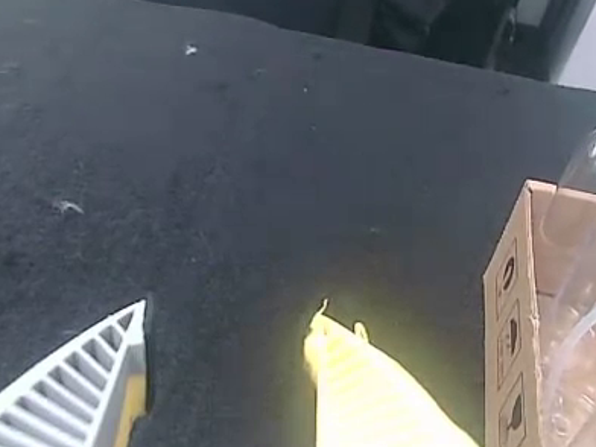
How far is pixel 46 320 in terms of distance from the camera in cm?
25.7

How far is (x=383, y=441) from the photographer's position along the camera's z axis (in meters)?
0.094

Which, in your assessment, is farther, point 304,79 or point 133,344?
point 304,79

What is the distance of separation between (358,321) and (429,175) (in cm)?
11.1

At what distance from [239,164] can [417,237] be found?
0.304ft

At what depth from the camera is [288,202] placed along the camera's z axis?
33.0cm

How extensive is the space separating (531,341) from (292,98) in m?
0.217

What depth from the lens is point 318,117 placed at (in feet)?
1.271

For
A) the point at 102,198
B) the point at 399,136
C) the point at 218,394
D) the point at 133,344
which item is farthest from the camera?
the point at 399,136

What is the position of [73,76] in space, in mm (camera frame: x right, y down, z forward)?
(-127, -83, 379)

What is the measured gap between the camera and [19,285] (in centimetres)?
26.6

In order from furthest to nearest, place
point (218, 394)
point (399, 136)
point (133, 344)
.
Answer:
1. point (399, 136)
2. point (218, 394)
3. point (133, 344)

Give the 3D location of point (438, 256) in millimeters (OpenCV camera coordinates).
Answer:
(62, 14, 319)

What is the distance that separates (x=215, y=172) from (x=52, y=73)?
0.402 ft

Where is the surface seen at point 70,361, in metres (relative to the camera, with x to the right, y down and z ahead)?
(-0.035, 0.021, 0.105)

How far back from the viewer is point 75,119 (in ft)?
1.153

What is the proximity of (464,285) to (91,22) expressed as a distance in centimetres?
28.2

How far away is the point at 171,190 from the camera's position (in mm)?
322

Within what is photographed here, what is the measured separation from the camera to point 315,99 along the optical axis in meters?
0.401

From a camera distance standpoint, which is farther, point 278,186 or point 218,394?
point 278,186

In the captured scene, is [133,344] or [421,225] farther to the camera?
[421,225]

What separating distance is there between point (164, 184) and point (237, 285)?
0.228 ft

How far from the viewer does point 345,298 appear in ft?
0.957
